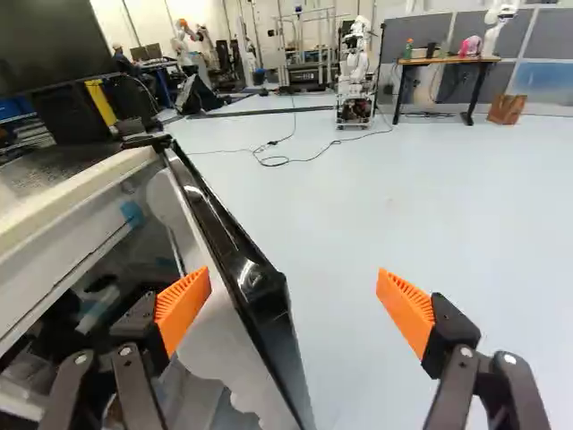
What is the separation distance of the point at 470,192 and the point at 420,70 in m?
2.326

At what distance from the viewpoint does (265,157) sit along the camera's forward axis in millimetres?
2481

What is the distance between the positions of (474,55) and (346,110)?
4.995 ft

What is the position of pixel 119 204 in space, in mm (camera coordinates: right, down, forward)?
(-377, -44, 450)

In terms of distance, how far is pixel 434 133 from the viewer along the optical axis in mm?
2590

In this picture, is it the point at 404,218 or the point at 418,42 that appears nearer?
the point at 404,218

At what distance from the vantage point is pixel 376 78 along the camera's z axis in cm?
274.3

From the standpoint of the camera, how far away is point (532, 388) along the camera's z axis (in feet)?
0.280

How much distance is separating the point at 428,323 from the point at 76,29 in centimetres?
412.3

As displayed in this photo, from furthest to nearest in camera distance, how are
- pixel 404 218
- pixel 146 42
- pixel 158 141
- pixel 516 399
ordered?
pixel 146 42, pixel 404 218, pixel 158 141, pixel 516 399

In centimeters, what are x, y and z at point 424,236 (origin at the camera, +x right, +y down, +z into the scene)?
(77.7, 7.2, 128.2)

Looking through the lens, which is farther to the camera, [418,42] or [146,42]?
[146,42]

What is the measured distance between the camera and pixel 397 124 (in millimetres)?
2953

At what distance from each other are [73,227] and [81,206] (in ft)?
0.258

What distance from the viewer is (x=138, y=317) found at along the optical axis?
0.117 m

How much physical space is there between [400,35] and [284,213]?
9.860 feet

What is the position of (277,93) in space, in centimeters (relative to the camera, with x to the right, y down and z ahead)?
(-47.8, -353.1, 569.6)

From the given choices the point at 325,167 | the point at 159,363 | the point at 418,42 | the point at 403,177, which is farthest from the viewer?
the point at 418,42

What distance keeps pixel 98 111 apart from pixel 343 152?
11.774 ft

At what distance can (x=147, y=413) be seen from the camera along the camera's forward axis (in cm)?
7.8

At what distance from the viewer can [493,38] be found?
2162mm

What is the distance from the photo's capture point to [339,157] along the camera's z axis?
7.518ft
